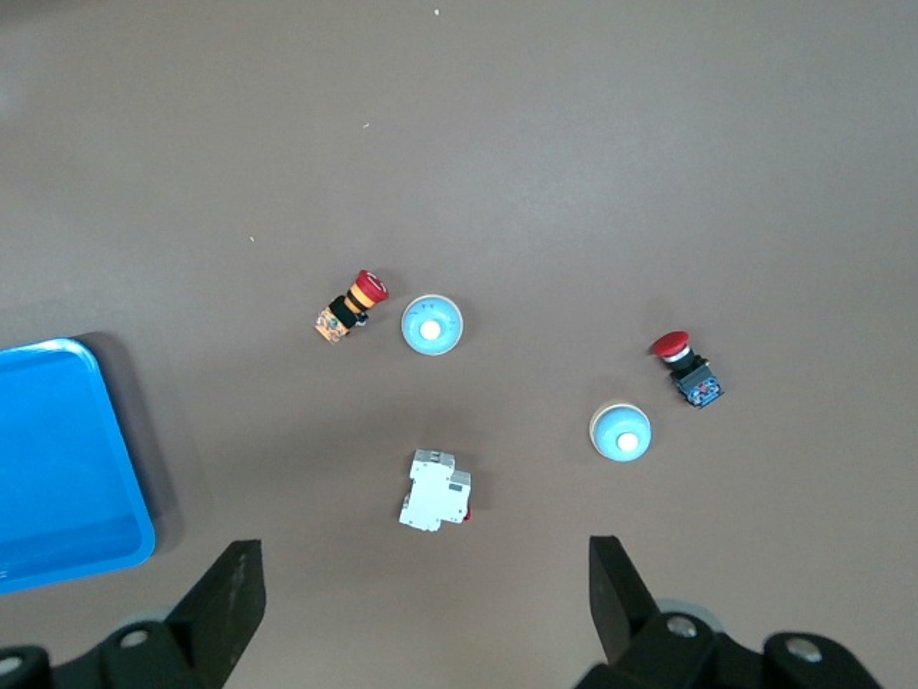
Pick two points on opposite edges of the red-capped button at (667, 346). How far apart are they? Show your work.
True span ≈ 3.6 cm
Opposite edges: (654, 353), (687, 336)
Apparent span = √((687 − 654)² + (353 − 336)²) = 37 px
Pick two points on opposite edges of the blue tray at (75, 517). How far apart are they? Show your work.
True span ≈ 26.4 cm
Opposite edges: (32, 345), (80, 576)
Apparent span = √((80 − 32)² + (576 − 345)²) = 236 px
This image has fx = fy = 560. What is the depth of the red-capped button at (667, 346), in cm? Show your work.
Depth = focal length × true span / apparent span = 560 × 3.6 / 37 = 54.5 cm
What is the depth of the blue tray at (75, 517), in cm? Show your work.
Depth = focal length × true span / apparent span = 560 × 26.4 / 236 = 62.6 cm
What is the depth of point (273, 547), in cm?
64.0
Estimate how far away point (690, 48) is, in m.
0.538
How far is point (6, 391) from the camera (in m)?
0.608
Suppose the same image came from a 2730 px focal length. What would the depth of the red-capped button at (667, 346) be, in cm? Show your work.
Depth = focal length × true span / apparent span = 2730 × 3.6 / 37 = 265.6 cm
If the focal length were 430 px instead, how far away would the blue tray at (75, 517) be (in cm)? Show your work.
Depth = focal length × true span / apparent span = 430 × 26.4 / 236 = 48.1 cm
